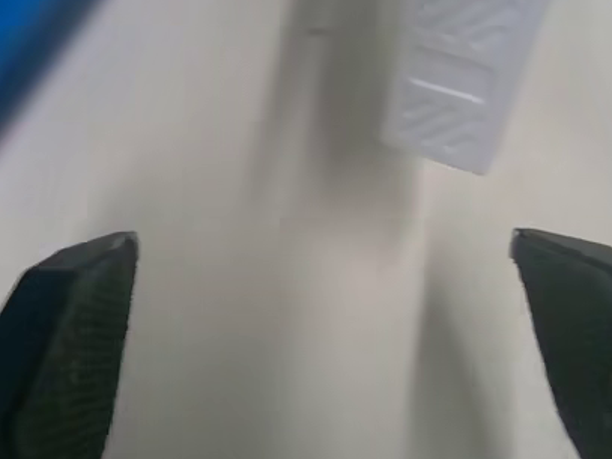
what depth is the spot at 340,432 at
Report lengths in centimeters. 12.1 centimeters
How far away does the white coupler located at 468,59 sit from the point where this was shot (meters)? 0.092 meters
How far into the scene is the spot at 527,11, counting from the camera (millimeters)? 84 millimeters
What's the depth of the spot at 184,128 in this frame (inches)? 5.9 inches
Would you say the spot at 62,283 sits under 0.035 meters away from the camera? no
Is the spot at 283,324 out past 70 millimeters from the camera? yes
